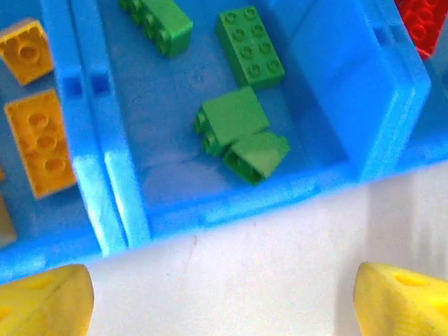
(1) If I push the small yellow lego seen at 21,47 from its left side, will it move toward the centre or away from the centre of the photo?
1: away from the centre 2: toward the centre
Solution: 2
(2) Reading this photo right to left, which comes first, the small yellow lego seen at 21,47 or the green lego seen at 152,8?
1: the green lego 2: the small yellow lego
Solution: 1
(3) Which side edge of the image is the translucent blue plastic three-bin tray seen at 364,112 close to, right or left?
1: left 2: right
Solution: 2
